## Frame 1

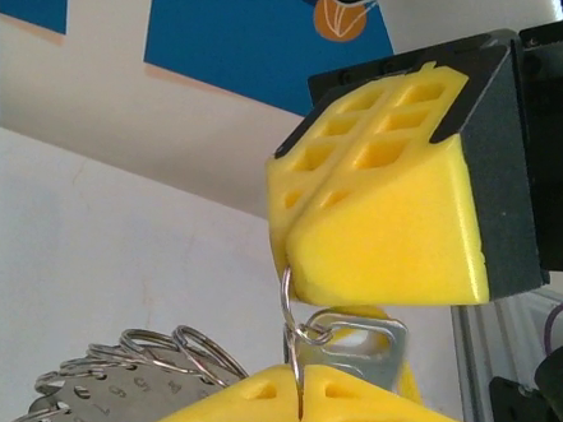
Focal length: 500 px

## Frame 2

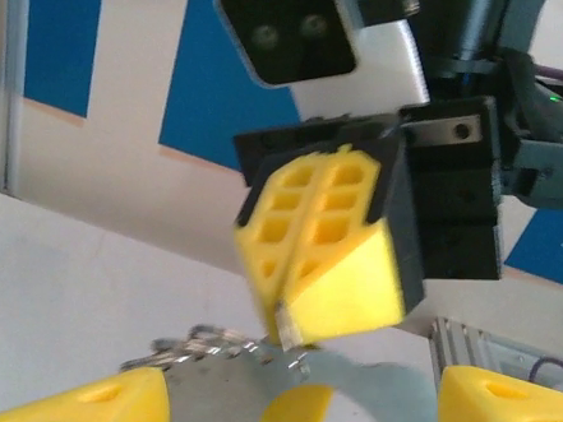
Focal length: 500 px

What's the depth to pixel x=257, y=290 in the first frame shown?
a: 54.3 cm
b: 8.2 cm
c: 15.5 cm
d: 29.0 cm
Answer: a
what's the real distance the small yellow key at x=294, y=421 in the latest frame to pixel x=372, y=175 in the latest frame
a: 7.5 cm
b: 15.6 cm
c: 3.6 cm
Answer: a
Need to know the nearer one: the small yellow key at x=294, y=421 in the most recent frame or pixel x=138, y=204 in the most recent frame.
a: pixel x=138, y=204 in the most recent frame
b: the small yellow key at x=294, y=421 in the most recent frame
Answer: b
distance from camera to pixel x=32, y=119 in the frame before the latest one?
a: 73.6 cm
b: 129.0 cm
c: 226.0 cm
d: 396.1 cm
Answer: a
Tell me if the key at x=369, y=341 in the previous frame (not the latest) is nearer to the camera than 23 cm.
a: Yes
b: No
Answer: a
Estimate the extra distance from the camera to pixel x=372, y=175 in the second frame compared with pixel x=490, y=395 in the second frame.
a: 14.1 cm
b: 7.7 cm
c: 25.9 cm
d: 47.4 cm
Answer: b
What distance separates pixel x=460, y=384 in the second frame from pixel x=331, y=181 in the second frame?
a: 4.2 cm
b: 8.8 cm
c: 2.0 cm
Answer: b
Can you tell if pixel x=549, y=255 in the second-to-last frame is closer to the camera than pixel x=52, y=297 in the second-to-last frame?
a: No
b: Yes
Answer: b
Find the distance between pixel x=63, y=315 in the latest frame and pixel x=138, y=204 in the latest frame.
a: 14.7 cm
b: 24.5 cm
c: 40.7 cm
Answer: b
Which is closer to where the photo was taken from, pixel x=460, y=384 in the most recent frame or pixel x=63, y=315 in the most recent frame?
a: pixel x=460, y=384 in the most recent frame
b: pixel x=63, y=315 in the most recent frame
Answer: a
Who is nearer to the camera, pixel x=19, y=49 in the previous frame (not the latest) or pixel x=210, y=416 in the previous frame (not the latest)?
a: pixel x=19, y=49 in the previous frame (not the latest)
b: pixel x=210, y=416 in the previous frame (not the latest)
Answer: b
